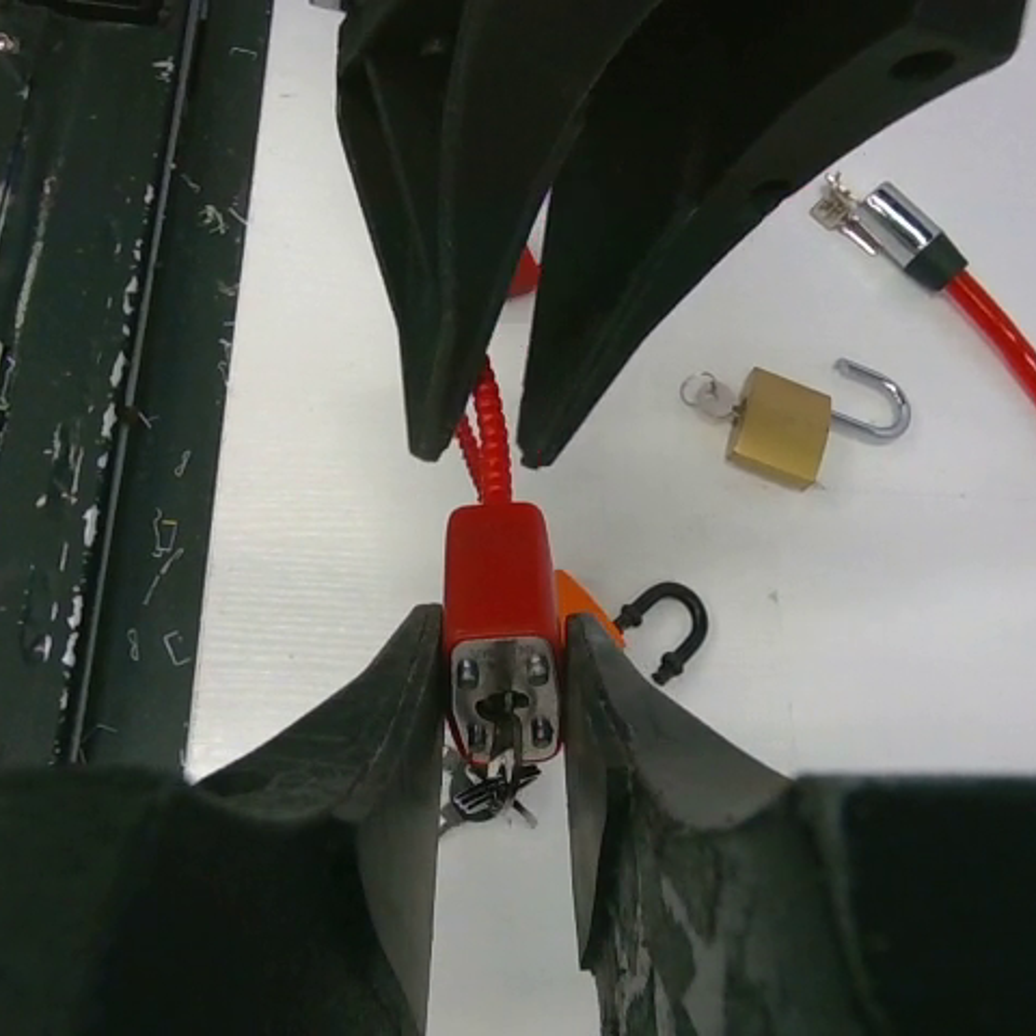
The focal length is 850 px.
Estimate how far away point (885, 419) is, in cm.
40.8
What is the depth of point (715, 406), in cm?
38.9
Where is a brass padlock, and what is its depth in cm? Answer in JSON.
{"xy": [784, 419], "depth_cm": 38.0}
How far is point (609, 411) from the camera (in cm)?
38.5
